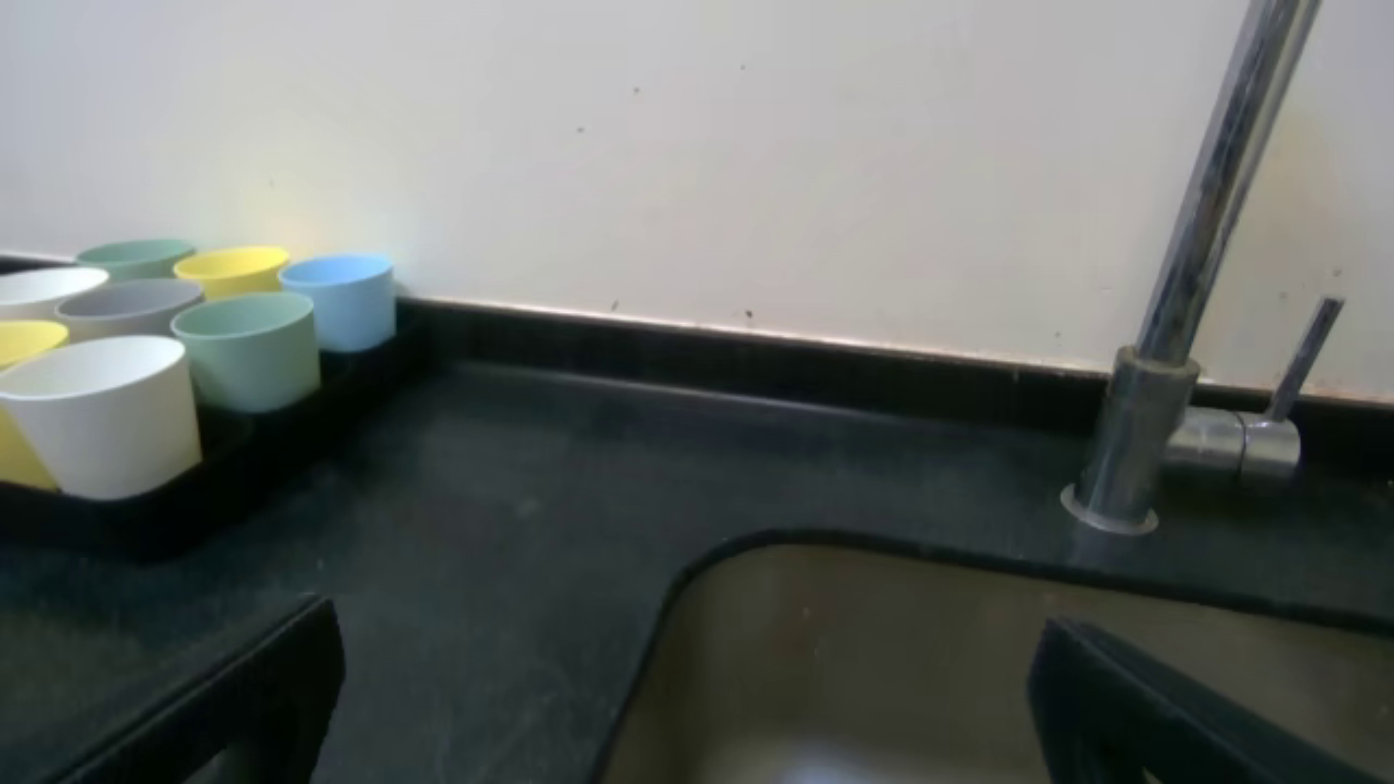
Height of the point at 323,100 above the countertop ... 19 cm
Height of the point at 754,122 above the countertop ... 19 cm
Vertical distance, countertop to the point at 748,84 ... 21 cm
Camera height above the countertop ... 25 cm
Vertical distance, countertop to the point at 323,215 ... 11 cm
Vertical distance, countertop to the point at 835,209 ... 14 cm
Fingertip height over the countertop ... 17 cm
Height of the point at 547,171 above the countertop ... 15 cm
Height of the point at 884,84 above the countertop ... 21 cm
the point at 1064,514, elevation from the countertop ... 0 cm
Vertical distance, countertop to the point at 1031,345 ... 6 cm
